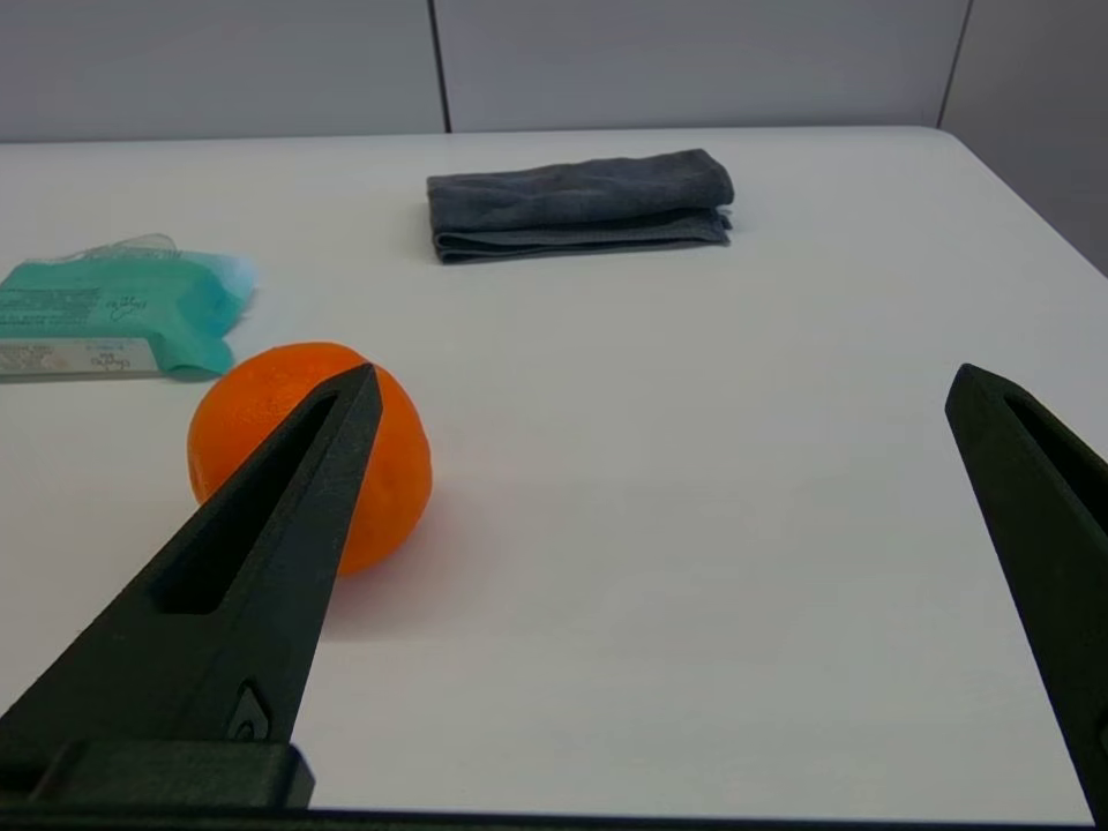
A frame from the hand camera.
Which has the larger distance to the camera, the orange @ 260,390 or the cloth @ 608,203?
cloth
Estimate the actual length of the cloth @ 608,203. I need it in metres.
0.18
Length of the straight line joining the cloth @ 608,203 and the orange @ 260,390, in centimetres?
27
